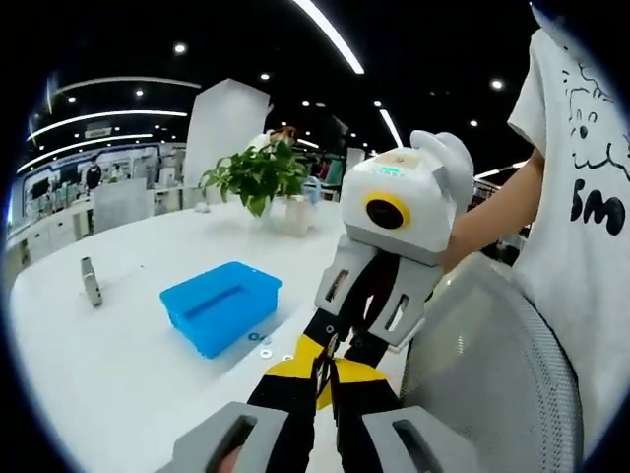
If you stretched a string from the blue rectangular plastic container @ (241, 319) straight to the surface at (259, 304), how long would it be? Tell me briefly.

Somewhere around 1.5 in.

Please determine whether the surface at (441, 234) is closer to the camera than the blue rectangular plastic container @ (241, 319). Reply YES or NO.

YES

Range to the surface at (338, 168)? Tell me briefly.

Approximately 73.1 in.

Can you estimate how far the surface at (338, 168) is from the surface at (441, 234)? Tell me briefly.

About 76.4 in, straight-line.

